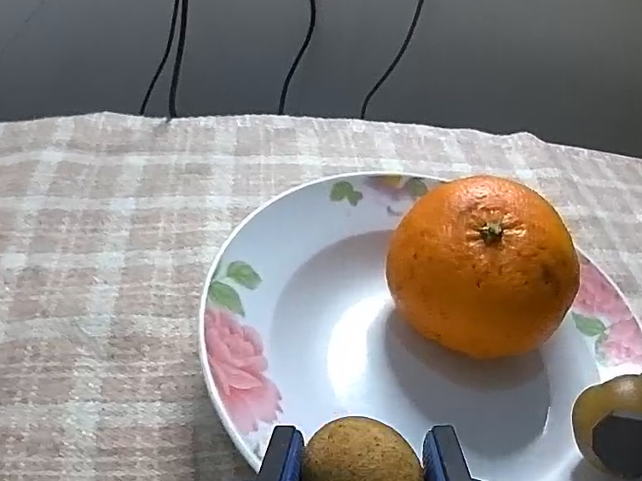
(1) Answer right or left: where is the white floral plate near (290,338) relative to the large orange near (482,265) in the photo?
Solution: Left
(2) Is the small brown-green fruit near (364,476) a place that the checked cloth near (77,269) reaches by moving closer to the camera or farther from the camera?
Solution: Closer
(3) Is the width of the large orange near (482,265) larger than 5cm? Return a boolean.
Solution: True
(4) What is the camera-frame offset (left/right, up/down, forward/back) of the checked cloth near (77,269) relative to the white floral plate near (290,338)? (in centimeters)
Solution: 9.7cm left, 2.7cm up, 1.6cm forward
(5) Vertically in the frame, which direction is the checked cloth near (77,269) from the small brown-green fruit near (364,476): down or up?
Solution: Up
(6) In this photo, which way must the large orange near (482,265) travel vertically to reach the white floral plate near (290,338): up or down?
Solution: Down
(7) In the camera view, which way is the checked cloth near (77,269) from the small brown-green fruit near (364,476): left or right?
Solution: Left
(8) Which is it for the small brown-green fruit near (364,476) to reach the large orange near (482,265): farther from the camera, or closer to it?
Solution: Farther
